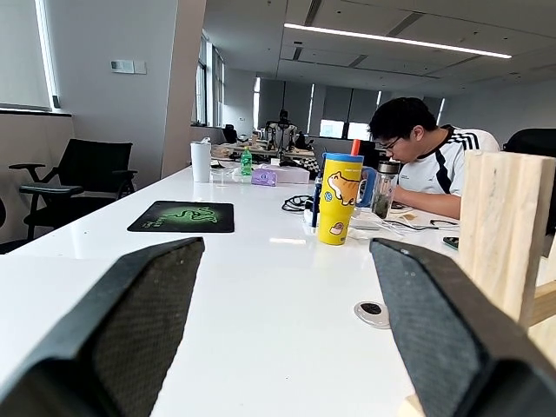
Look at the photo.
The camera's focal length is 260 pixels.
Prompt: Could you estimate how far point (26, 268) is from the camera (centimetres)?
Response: Depth: 40.7 cm.

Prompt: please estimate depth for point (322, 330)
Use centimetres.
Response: It's about 33.5 cm away.

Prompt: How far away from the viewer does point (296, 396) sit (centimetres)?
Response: It's roughly 24.8 cm from the lens.

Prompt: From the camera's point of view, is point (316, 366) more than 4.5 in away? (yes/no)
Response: yes

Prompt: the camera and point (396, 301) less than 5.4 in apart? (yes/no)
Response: yes

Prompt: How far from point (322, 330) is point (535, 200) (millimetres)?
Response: Straight line: 267 mm.

